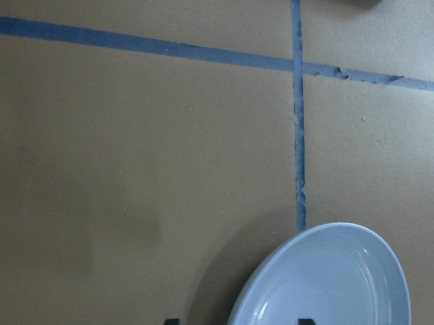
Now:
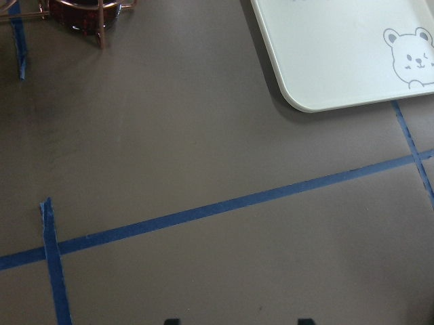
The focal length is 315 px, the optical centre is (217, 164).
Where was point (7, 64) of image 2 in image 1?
out of view
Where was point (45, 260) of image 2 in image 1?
out of view
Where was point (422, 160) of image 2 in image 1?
[305, 74]
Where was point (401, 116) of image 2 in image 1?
[297, 3]
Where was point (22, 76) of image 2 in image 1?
out of view
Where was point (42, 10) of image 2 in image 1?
out of view
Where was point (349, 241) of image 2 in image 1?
[135, 145]
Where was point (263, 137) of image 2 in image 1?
out of view
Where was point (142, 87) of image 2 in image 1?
out of view
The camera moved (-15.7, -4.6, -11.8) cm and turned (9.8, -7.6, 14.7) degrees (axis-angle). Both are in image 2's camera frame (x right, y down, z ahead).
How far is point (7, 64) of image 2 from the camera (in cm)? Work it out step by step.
Match in image 1: out of view, so can't triangulate
Depth ≈ 26.7 cm
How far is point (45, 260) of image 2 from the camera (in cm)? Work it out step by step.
Match in image 1: out of view, so can't triangulate
Depth ≈ 23.8 cm
